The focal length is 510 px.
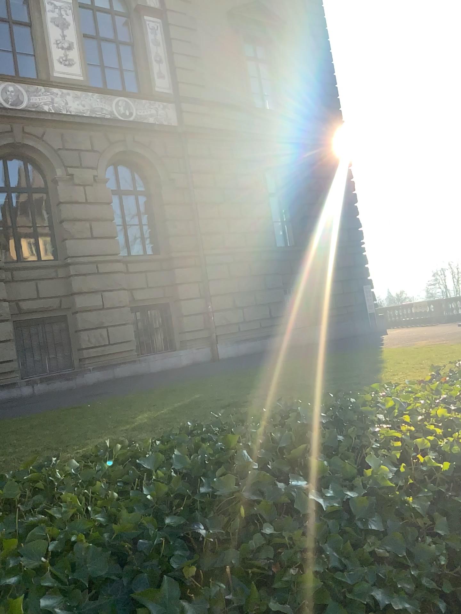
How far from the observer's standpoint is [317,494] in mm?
1084

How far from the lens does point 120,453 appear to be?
1.47 m

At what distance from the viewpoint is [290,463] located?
4.09ft

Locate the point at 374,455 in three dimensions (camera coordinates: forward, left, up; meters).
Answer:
(1.27, -0.36, -0.39)

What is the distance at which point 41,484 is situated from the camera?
50.3 inches

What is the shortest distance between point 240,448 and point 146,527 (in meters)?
0.35

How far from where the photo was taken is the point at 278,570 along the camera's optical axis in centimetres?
89

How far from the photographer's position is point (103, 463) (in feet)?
4.37

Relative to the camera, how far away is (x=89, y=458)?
4.60ft

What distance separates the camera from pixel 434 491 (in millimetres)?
1159

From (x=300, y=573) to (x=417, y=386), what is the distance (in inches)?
43.7

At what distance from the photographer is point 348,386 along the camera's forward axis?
1.89 meters

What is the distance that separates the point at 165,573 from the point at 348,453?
564 millimetres

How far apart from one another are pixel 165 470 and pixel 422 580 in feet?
1.88

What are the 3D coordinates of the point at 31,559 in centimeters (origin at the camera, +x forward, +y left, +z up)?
(88, 34, -44)

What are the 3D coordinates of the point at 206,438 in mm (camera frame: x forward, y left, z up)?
(1425, 64, -387)
